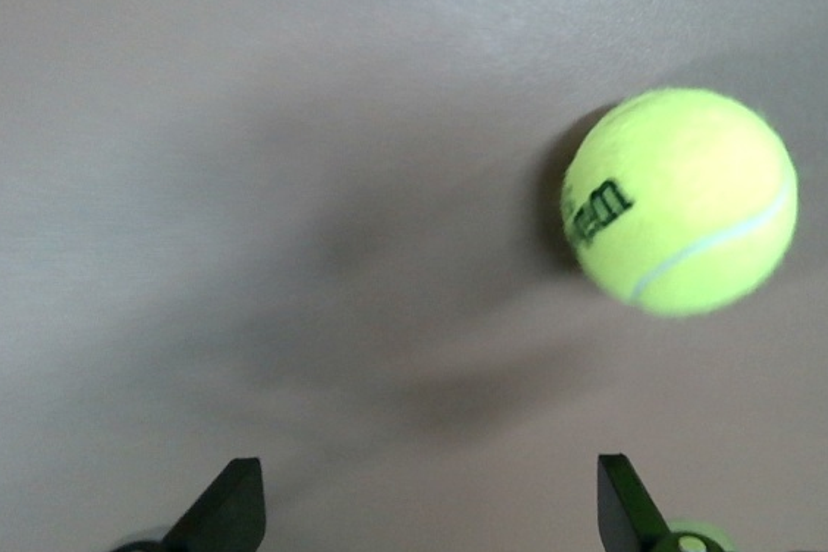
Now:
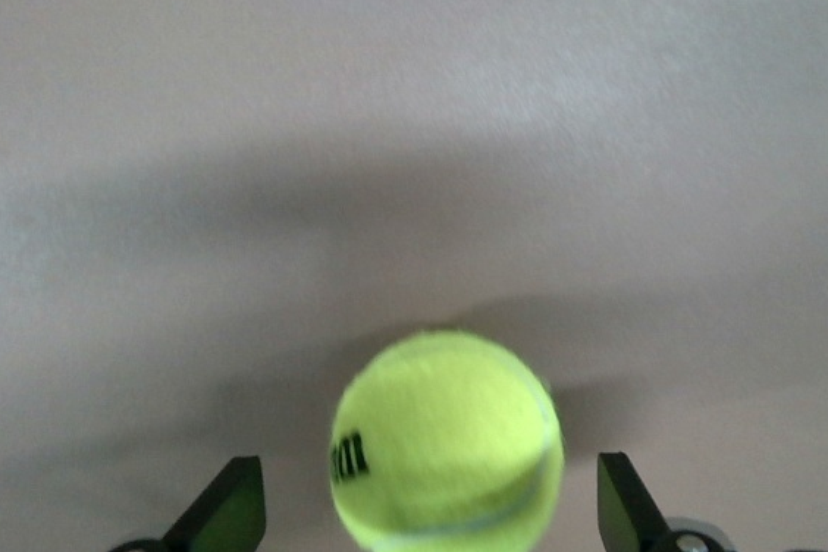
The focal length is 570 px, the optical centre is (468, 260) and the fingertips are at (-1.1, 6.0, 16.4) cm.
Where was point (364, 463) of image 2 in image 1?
[627, 200]
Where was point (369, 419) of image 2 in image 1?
[623, 162]
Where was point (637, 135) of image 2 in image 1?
out of view
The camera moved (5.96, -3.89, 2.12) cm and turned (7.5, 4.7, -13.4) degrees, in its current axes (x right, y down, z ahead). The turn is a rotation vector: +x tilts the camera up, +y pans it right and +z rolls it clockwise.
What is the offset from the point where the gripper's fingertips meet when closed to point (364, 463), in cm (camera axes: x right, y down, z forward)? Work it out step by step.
In image 1: (627, 200)
Lens distortion: small
With the camera's turn undone = (627, 200) rotated by (-7.5, -4.7, 13.4) degrees = (579, 307)
Disparity in x = 579 - 364 = 215 px
Pixels from centre = 579 - 468 = 111 px
Depth = (focal length * move right - pixels from centre * move ahead) / disparity = (570 * 5.96 - 111 * 2.12) / 215 = (3397.2 - 235.32) / 215 = 3161.88 / 215 = 14.7 cm
Right of the camera = (x - centre x) * depth / focal length = (364 - 468) * 14.7 / 570 = -2.7 cm
Down from the camera = (y - centre y) * depth / focal length = (463 - 260) * 14.7 / 570 = 5.2 cm
From the fingertips = (right, down, depth) - fingertips = (-2.7, 5.2, 14.7) - (-1.1, 6.0, 16.4) = (-1.6, -0.8, -1.7) cm
Would closing now pinch that exact spot? yes
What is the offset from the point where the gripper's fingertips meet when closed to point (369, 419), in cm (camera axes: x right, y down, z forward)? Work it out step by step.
In image 1: (623, 162)
Lens distortion: small
With the camera's turn undone = (623, 162) rotated by (-7.5, -4.7, 13.4) degrees = (582, 270)
Disparity in x = 582 - 369 = 213 px
Pixels from centre = 582 - 468 = 114 px
Depth = (focal length * move right - pixels from centre * move ahead) / disparity = (570 * 5.96 - 114 * 2.12) / 213 = (3397.2 - 241.68) / 213 = 3155.52 / 213 = 14.8 cm
Right of the camera = (x - centre x) * depth / focal length = (369 - 468) * 14.8 / 570 = -2.6 cm
Down from the camera = (y - centre y) * depth / focal length = (419 - 260) * 14.8 / 570 = 4.1 cm
From the fingertips = (right, down, depth) - fingertips = (-2.6, 4.1, 14.8) - (-1.1, 6.0, 16.4) = (-1.5, -1.9, -1.6) cm
Would closing now pinch that exact spot? no
